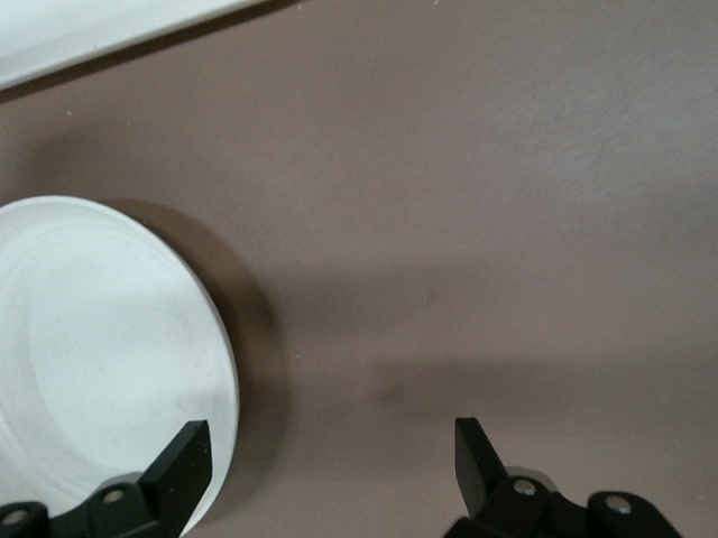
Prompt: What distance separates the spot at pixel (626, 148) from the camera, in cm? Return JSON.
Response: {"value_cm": 17.6}

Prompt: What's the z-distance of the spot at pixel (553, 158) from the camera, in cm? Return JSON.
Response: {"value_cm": 18.3}

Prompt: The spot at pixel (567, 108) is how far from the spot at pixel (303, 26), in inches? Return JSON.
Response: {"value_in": 4.9}

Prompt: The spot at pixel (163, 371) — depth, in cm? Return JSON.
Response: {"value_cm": 23.7}

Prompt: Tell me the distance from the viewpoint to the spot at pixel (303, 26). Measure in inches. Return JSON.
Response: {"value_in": 7.9}

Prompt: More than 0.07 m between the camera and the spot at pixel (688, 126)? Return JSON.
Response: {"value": true}

